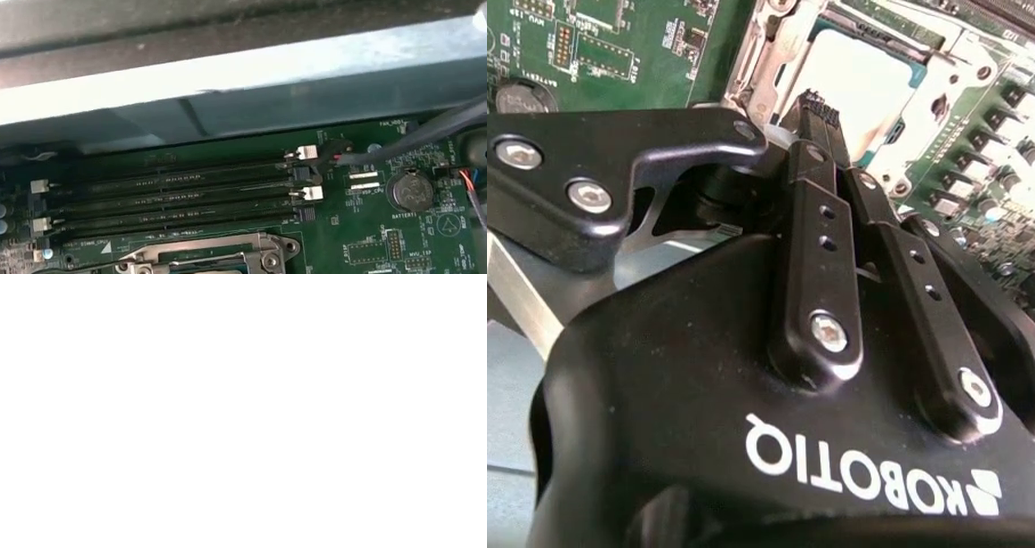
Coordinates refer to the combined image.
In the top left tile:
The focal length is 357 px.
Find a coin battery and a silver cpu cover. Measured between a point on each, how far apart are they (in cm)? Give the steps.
Coin battery: pixel (410, 191), depth ~ 18.5 cm
Silver cpu cover: pixel (210, 251), depth ~ 19.6 cm
Offset in the image plane ~ 11.0 cm
Depth offset = 19.6 - 18.5 = 1.1 cm
Total distance = sqrt(offset in the image plane**2 + depth offset**2) = sqrt(11.0**2 + 1.1**2) = 11.1 cm
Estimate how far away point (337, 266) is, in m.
0.191
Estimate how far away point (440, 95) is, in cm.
15.1
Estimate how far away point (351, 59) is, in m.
0.050
